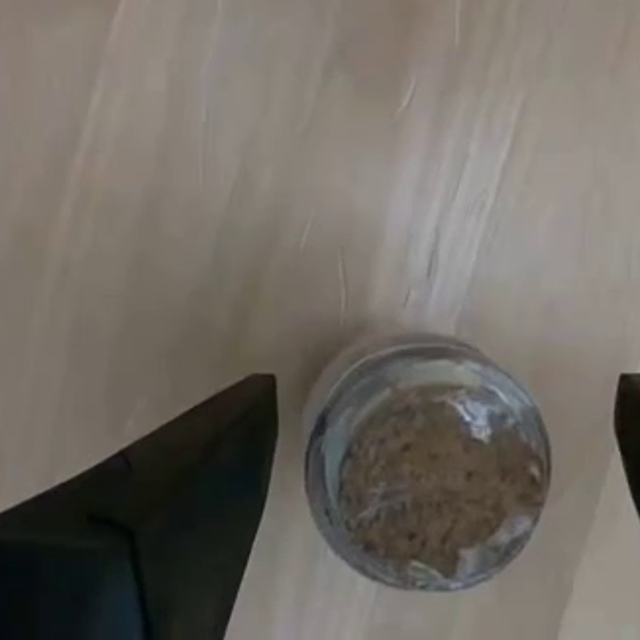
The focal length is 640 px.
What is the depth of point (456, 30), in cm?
14.6
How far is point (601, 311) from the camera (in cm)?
15.3
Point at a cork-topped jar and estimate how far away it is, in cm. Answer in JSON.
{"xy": [426, 444], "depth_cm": 9.0}
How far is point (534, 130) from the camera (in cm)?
15.0
